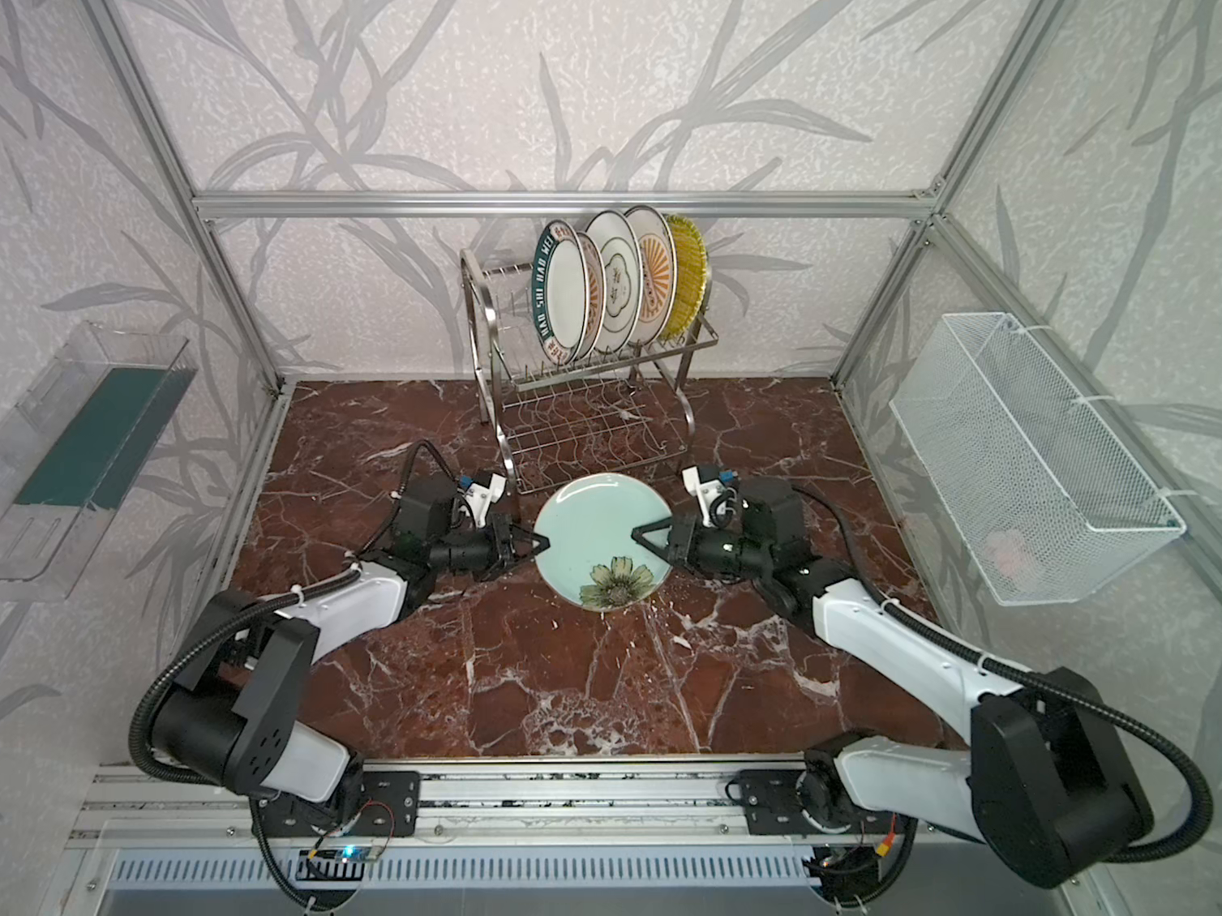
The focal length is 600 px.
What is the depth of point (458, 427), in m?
1.168
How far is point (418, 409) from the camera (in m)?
1.197
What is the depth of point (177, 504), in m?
0.964
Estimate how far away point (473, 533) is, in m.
0.780
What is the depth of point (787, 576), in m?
0.643
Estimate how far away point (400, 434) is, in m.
1.154
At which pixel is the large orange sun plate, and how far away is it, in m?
(653, 241), 0.845 m
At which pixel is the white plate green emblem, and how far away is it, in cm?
(617, 238), 84.2 cm
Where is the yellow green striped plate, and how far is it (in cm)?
(688, 254), 85.0 cm
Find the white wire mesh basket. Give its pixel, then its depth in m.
(1013, 494), 0.815 m
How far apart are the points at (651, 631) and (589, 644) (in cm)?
9.6
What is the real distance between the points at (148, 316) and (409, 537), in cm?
55.4
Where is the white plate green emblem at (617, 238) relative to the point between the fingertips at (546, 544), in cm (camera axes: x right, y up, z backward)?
9.9, 43.2, 0.2
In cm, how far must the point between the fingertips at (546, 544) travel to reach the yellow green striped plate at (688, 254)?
45.9
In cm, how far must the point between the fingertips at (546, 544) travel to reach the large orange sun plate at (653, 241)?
45.5
